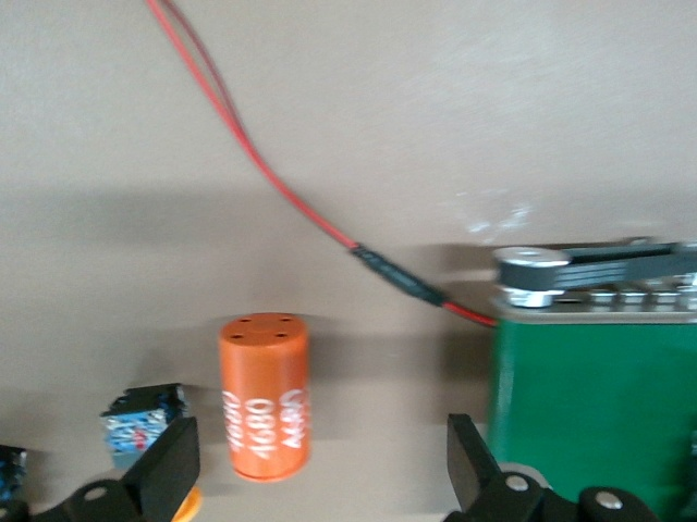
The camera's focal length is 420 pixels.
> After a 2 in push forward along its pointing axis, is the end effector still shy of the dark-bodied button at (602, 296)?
No.
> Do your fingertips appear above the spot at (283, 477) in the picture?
Yes.
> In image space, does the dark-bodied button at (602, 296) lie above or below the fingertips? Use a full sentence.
The dark-bodied button at (602, 296) appears above the fingertips in the image.
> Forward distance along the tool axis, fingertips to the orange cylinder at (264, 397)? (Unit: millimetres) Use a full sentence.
The gripper's remaining advance to be level with the orange cylinder at (264, 397) is 45 mm.
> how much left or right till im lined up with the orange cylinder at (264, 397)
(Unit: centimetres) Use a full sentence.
With respect to the gripper tips, the lateral displacement of the orange cylinder at (264, 397) is 3.4 cm to the left.
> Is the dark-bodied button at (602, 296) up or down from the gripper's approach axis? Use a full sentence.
To aim directly at the dark-bodied button at (602, 296), the end effector must shift, in its own frame, up.
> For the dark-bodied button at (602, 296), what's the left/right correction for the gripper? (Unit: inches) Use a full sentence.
The TCP must translate sideways to align with the dark-bodied button at (602, 296), by 4.7 in to the right.
